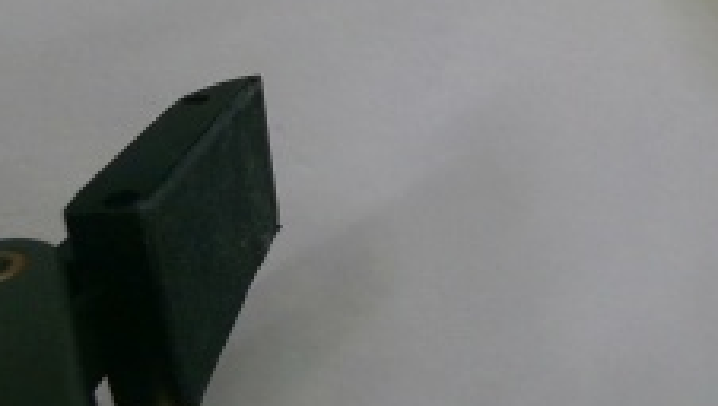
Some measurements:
Between the point at (55, 166) and the point at (131, 264), the one that lies farther from the camera is the point at (55, 166).
Measured from the camera, the closer of the point at (157, 179) and the point at (500, 245) is the point at (157, 179).
Judging by eye, the point at (93, 302) is 7.7 cm from the camera.
From the lens, the point at (611, 217) is about 16.1 cm away.
The camera sees the point at (395, 404) at a depth of 13.1 cm.
